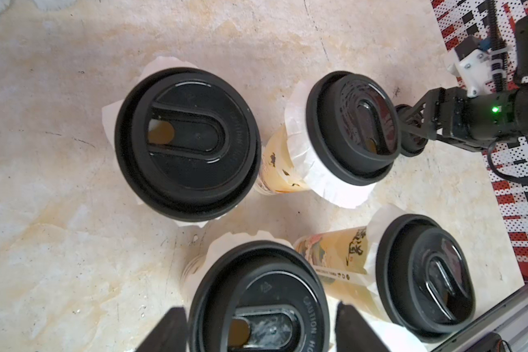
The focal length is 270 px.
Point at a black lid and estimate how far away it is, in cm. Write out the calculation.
Pixel: (192, 177)
Endpoints: (134, 88), (240, 200)
Size in pixels = sqrt((240 - 134)**2 + (200 - 88)**2) = 154 px
Physical size ~ 8.8 cm
Depth = focal length * physical size / size in pixels = 270 * 8.8 / 154 = 15.4 cm
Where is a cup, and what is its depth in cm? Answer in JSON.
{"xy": [392, 265], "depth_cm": 20.6}
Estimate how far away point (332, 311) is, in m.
0.323
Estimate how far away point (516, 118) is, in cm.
32.0
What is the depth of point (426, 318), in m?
0.193
